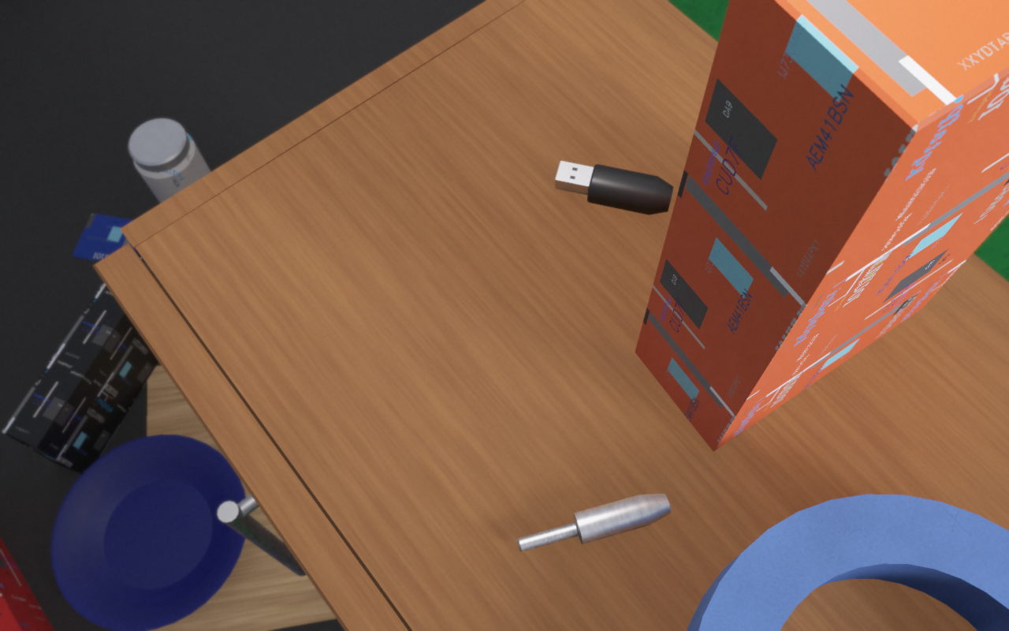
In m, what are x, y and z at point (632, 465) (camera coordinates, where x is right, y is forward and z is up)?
(0.039, 0.271, -0.046)

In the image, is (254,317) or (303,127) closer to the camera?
(254,317)

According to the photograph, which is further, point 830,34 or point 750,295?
point 750,295

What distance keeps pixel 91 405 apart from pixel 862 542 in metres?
0.734

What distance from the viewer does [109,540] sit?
804 mm

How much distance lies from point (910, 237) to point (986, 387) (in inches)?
4.70

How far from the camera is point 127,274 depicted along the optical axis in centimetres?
30.4

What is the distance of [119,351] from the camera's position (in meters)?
0.814

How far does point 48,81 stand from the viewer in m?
1.042

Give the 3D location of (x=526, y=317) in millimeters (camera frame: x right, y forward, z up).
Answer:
(7, 293, -1)

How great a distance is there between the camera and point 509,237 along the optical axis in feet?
1.005

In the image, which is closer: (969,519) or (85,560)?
(969,519)

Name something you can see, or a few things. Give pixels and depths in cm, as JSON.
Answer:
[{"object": "plug", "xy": [604, 520], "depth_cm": 25.5}, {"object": "box", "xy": [85, 387], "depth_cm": 78.5}]

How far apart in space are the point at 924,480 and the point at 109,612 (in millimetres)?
710

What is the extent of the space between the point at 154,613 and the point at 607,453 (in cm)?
62.9

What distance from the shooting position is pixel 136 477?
825mm

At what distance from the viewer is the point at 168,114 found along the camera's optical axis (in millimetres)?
1016

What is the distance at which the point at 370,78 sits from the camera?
1.107ft
